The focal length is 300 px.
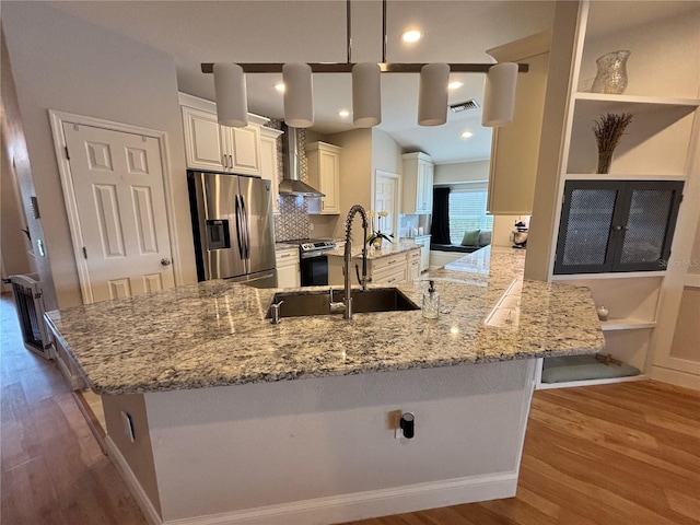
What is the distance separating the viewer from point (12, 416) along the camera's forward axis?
77.0 inches

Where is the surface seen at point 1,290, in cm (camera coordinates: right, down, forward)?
(-581, 47, 493)

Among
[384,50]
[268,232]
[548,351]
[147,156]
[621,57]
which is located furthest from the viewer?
[268,232]

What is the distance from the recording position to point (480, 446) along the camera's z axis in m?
1.27

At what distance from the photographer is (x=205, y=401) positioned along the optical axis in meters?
1.04

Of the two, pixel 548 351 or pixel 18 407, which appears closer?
pixel 548 351

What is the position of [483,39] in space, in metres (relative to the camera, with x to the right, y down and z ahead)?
(1.00, -1.66, 2.20)

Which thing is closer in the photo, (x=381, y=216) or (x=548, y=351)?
(x=548, y=351)

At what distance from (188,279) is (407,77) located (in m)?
2.77

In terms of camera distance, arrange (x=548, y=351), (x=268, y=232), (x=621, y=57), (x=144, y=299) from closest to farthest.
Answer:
1. (x=548, y=351)
2. (x=144, y=299)
3. (x=621, y=57)
4. (x=268, y=232)

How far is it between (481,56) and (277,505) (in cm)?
325

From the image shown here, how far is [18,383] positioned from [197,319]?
7.71 feet

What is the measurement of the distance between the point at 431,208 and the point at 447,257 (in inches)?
45.5

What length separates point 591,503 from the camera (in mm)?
1314

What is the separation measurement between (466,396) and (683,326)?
2130 mm

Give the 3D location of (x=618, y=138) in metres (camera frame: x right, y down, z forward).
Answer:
(1.76, -0.82, 1.94)

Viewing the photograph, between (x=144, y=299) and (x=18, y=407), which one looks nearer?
(x=144, y=299)

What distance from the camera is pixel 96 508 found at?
1.34 m

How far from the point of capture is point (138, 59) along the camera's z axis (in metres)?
2.24

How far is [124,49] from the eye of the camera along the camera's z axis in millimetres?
2176

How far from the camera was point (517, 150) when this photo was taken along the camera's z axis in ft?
6.92

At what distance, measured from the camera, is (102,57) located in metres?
2.09

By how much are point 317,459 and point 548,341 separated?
971 millimetres
